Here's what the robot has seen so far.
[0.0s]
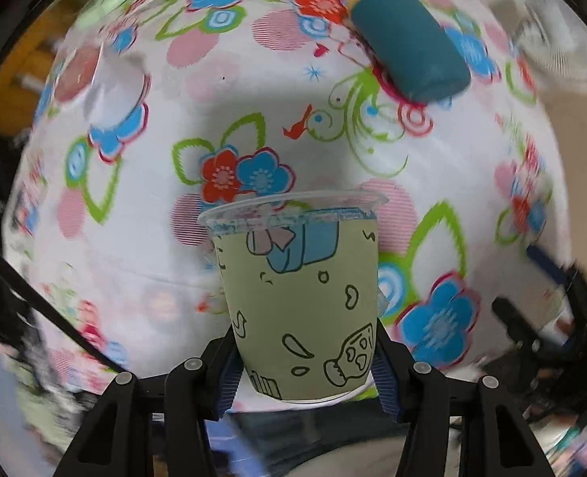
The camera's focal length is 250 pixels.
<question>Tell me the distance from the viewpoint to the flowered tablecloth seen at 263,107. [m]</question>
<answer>About 0.163 metres.</answer>
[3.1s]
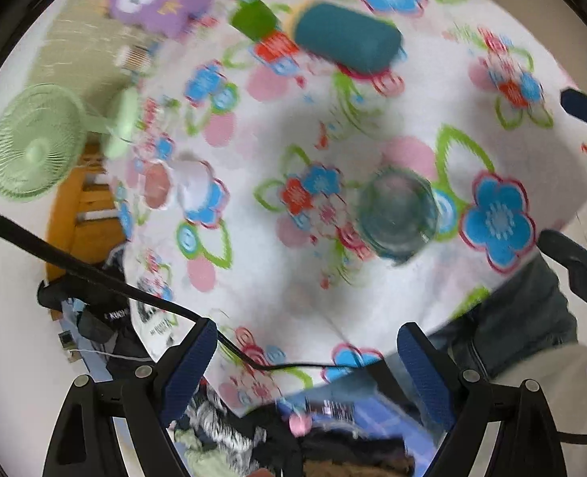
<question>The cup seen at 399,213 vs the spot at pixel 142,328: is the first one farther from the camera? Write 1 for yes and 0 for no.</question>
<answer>0</answer>
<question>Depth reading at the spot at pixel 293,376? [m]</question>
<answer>About 0.268 metres.</answer>
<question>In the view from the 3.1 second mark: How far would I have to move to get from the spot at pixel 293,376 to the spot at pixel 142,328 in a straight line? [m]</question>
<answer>About 0.492 metres.</answer>
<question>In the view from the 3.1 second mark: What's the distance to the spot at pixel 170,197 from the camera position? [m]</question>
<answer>About 0.269 metres.</answer>
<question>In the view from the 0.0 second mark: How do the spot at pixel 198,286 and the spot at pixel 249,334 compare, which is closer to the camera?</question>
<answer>The spot at pixel 249,334.</answer>
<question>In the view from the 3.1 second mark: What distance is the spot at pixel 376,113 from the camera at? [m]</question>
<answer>About 0.198 metres.</answer>
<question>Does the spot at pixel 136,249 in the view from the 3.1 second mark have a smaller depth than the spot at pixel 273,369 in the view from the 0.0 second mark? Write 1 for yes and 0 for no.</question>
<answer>0</answer>
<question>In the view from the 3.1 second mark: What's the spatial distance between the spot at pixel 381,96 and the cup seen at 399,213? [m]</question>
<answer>About 0.128 metres.</answer>
